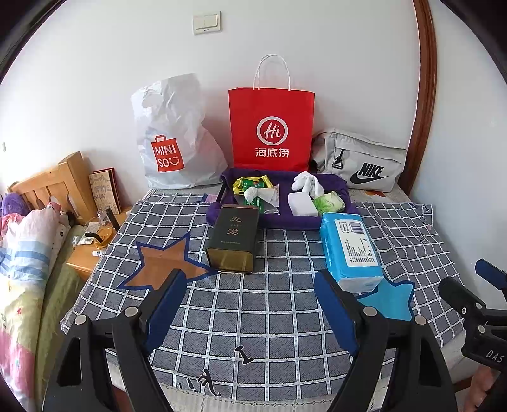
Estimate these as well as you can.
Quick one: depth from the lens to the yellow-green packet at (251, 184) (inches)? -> roughly 19.5 inches
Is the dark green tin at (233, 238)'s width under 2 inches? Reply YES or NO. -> NO
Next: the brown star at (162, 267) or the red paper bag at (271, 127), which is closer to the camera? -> the brown star
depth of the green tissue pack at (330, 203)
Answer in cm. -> roughly 43.9 centimetres
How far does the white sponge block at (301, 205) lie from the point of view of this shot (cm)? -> roughly 43.7 centimetres
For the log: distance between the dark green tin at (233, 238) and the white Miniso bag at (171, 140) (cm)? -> roughly 29.8 centimetres
